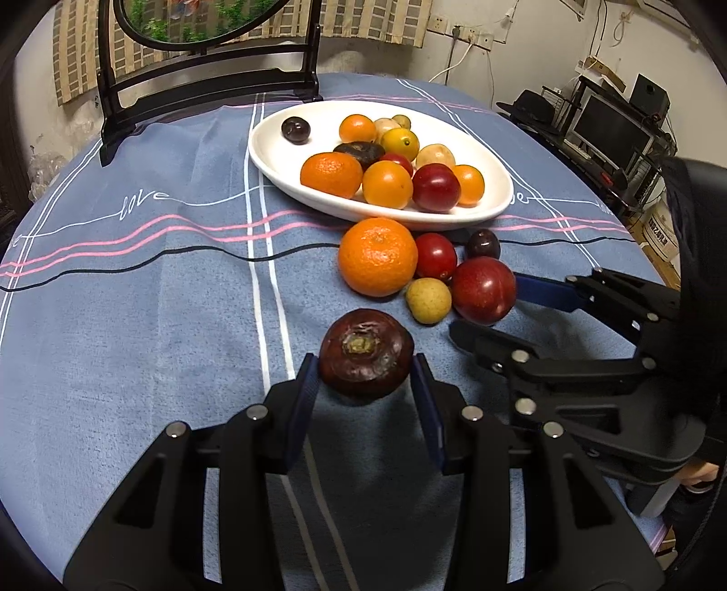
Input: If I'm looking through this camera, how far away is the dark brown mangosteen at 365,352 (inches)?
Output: about 4.4in
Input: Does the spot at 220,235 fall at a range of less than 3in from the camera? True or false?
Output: false
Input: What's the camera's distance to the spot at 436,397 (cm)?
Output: about 8.6cm
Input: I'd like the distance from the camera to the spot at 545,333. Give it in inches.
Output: about 6.5in
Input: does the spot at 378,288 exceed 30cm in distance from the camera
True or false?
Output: false
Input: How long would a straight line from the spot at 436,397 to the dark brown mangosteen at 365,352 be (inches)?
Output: about 1.4in
